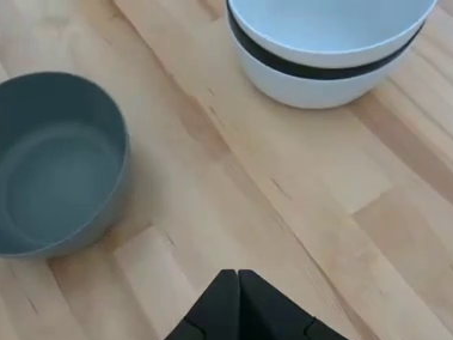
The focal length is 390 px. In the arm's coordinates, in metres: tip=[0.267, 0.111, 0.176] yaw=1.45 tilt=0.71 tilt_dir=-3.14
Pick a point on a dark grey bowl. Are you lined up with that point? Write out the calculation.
Dark grey bowl: pixel (29, 180)
Spot straight below the gripper: (249, 330)
Error right in the picture ≈ -0.196 m
Error up in the picture ≈ 0.133 m
Picture right, in the arm's axes = (cos(yaw), sin(yaw)) = (cos(1.45), sin(1.45)) = (0.121, 0.993)
Picture up, in the arm's axes = (-sin(yaw), cos(yaw)) = (-0.993, 0.121)
Move = error right × picture right + error up × picture up = -0.196 × (0.121, 0.993) + 0.133 × (-0.993, 0.121) = (-0.156, -0.179) m
Goal = tip + move = (0.267, 0.111) + (-0.156, -0.179) = (0.111, -0.068) m
Length of the move = √((-0.156)² + (-0.179)²) = 0.237 m
Lined up (within 0.02 m)? 0.237 ≥ 0.02, so no
